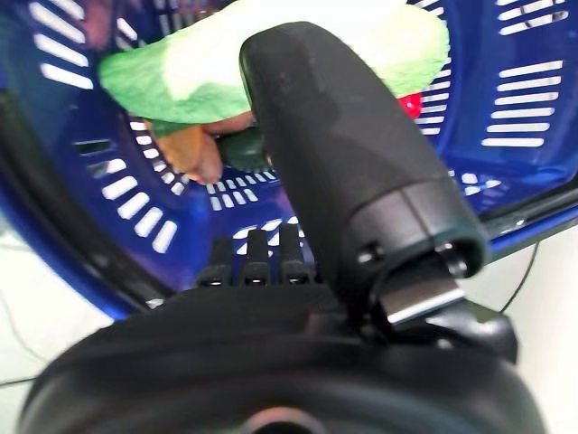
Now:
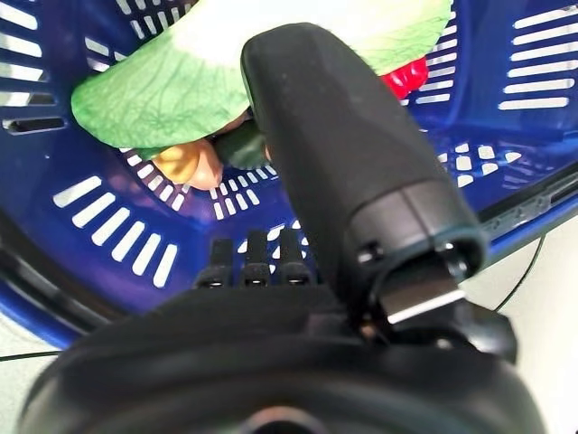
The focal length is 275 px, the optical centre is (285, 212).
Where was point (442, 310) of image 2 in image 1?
on the gripper
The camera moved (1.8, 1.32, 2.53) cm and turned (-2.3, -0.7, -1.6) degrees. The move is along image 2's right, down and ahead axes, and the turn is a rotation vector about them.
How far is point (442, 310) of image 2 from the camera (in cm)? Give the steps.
Same point in image 1: it moves with the camera, so can't triangulate
Estimated depth ≈ 5.3 cm
